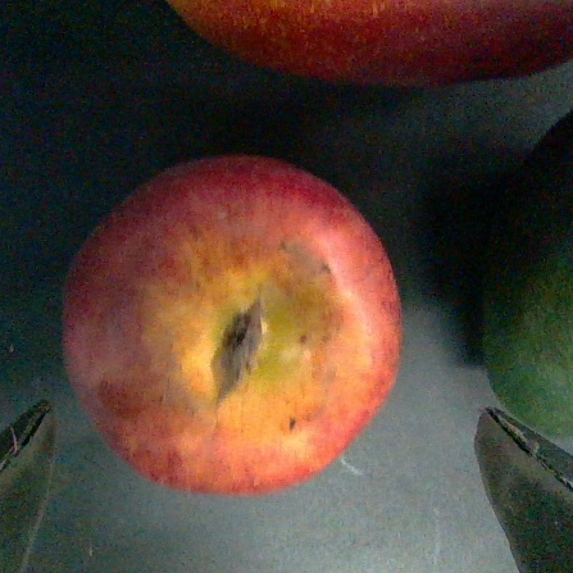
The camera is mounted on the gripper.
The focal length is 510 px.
What's the distance to the apple from the camera position in m? 0.082 m.
the apple, width
Give it in m. 0.061 m.
Taking depth into account, what's the distance between the dark green fruit at (571, 278) and the apple at (232, 321) in m? 0.073 m.
